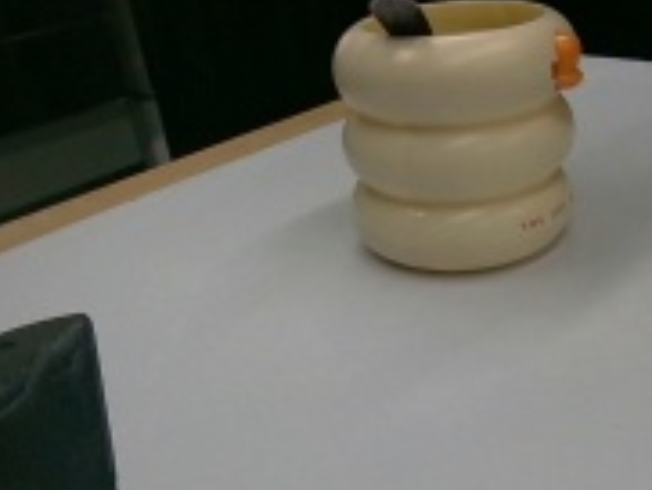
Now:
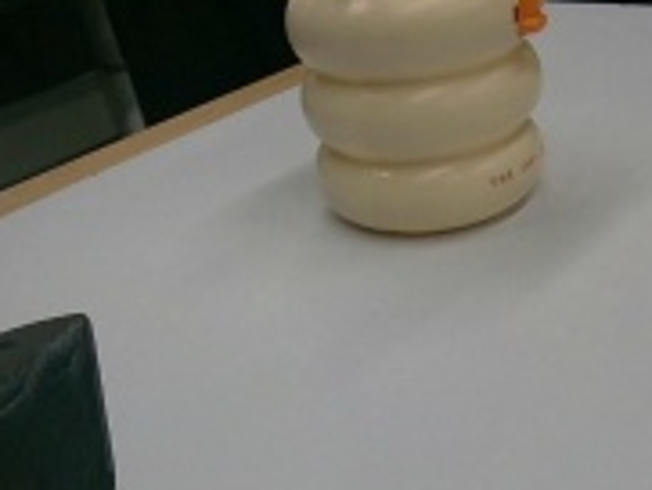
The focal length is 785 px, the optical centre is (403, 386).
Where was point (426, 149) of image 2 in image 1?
[462, 192]
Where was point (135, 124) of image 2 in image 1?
[159, 152]
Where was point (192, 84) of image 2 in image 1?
[217, 114]
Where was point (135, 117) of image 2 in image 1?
[160, 145]
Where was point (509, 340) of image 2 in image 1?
[537, 379]
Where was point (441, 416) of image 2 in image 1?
[470, 448]
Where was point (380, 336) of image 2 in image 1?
[410, 369]
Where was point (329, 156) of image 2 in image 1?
[366, 194]
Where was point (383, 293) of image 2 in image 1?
[414, 328]
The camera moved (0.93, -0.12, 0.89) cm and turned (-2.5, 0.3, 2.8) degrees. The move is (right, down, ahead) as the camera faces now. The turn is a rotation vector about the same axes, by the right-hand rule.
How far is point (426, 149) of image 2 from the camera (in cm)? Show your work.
Same point in image 1: (462, 192)
Lens distortion: small
With the camera's turn undone = (462, 192) rotated by (2.5, -0.3, -2.8) degrees = (448, 153)
Shift in x = 448 - 426 = 22 px
Pixels from centre = 448 - 403 = 45 px
Depth = (focal length · move right - pixels from centre · move ahead) / shift = (785 · 0.93 - 45 · 0.89) / 22 = (730.05 - 40.05) / 22 = 690 / 22 = 31.4 cm
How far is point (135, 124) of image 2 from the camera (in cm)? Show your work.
Same point in image 1: (159, 152)
Lens distortion: small
With the camera's turn undone = (159, 152) rotated by (2.5, -0.3, -2.8) degrees = (139, 126)
Shift in x = 139 - 135 = 4 px, too small to triangulate
Estimated depth ≈ 192.6 cm
